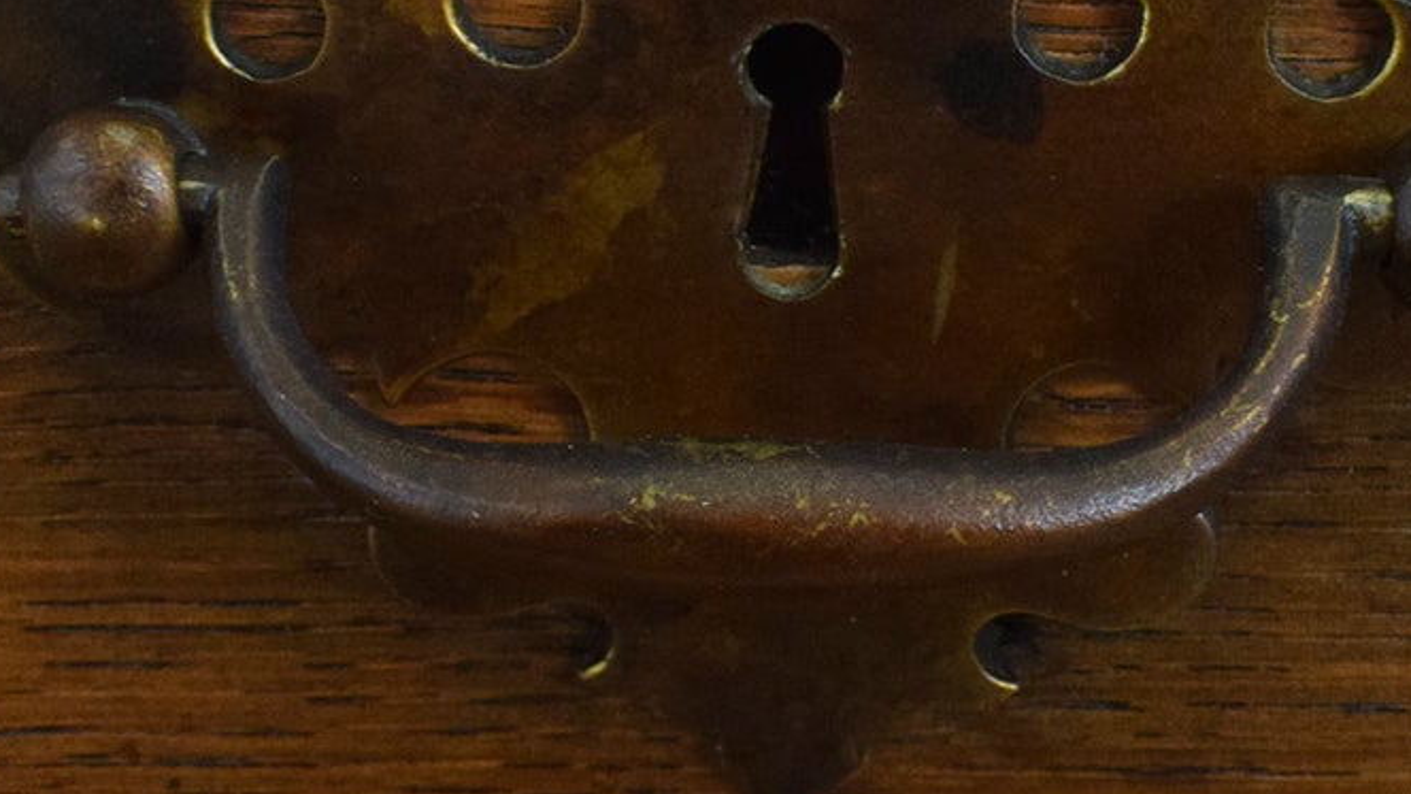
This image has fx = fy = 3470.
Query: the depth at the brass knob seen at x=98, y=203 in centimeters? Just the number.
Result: 21.8
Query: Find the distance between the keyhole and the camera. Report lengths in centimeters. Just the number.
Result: 23.3
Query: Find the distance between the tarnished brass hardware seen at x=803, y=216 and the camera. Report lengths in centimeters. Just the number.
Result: 23.4
